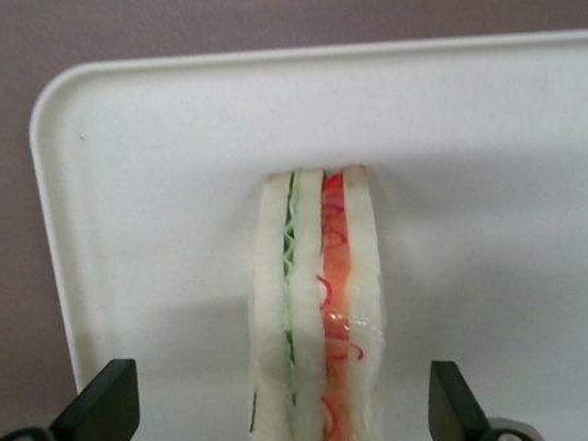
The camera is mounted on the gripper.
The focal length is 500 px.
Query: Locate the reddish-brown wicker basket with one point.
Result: Reddish-brown wicker basket not found
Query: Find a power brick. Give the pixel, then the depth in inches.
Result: Not found
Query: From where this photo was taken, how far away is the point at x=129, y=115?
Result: 9.0 inches
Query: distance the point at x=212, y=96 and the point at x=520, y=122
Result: 5.6 inches
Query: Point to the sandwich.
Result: x=318, y=331
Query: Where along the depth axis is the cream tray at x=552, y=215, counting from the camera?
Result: 9.1 inches
